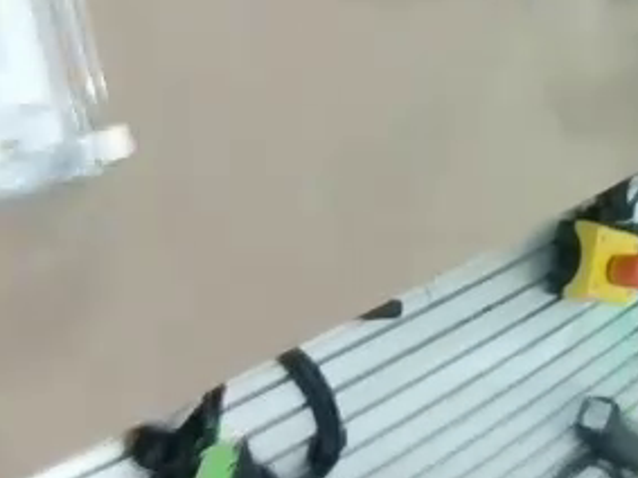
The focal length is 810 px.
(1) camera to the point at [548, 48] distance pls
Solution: 61.2 centimeters or so.
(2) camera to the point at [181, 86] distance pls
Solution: 46.3 centimeters or so.
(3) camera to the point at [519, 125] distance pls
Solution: 60.1 centimeters or so.
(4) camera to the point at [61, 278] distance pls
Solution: 43.6 centimeters or so.
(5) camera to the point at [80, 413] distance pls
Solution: 44.6 centimeters or so.
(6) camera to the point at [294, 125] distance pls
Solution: 50.3 centimeters or so.
